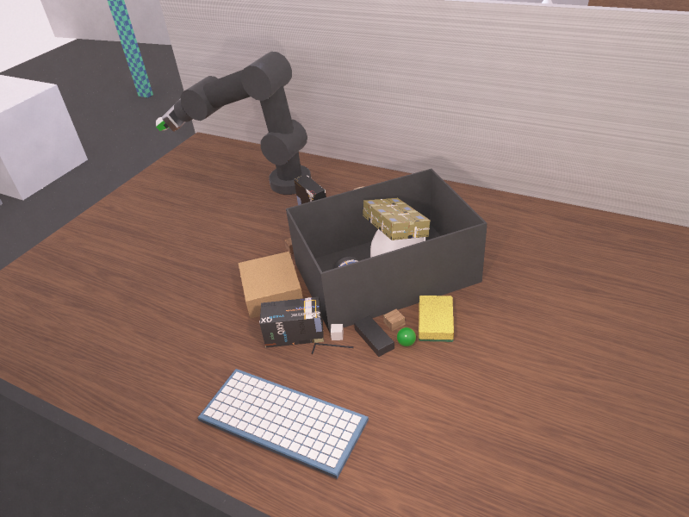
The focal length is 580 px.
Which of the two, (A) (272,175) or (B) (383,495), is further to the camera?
(A) (272,175)

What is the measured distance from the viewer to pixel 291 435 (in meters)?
1.052

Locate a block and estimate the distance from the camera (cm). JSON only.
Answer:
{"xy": [337, 332], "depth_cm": 123.1}

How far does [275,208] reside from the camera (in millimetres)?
1664

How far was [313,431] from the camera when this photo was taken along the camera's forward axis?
3.462 ft

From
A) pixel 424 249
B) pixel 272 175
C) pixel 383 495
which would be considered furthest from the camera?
pixel 272 175

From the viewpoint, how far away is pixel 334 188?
1720 mm

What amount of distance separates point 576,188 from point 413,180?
1.474 ft

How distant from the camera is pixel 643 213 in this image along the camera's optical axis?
147.6 cm

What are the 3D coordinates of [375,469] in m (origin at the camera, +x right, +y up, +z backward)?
(0.053, -0.367, -1.005)

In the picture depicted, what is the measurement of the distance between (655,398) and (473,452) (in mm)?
363

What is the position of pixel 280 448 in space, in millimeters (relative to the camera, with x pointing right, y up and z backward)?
(-115, -341, -1037)

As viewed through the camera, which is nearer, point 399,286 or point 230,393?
point 230,393

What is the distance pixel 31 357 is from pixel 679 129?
1.550 metres

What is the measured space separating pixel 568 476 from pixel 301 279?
0.726 m

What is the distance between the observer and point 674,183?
4.572 ft

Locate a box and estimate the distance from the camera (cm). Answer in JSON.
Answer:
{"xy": [291, 322], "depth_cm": 120.3}

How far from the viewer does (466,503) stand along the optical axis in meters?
0.944

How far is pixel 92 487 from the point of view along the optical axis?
0.924 m
